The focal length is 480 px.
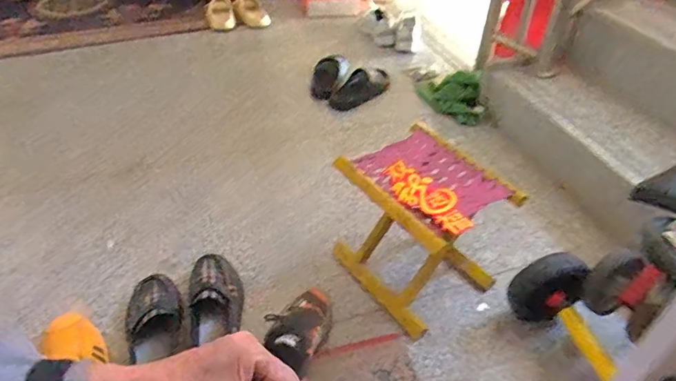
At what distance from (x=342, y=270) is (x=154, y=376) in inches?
28.28

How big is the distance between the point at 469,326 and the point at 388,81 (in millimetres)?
868

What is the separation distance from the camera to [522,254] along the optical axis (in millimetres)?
1059

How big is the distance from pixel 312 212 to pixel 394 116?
0.485 metres

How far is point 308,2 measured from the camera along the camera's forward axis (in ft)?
6.352

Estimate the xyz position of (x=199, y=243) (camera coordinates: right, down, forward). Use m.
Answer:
(-0.312, 0.120, 1.076)

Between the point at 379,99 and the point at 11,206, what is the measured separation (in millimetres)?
1055

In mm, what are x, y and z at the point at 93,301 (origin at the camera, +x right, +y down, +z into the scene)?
(-493, 223, 968)

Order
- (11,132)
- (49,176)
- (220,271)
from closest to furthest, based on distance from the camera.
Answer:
(220,271) < (49,176) < (11,132)

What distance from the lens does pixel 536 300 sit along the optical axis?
906 mm

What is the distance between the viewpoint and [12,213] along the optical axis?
46.13 inches

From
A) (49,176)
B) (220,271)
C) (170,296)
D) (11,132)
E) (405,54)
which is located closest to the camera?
(170,296)

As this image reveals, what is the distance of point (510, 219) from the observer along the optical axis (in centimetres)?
114.4

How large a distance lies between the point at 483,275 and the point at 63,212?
97.8 cm

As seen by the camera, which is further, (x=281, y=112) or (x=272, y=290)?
(x=281, y=112)

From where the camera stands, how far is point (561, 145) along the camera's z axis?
126.1cm

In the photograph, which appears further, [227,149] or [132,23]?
[132,23]

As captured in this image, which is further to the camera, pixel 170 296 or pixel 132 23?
pixel 132 23

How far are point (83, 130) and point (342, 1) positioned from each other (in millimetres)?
1099

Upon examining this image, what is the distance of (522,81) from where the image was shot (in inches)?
54.03

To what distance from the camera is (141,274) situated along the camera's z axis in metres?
1.021

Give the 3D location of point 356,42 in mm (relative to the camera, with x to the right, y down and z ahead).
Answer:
(72, -564, 1827)

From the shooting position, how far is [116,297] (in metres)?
0.971
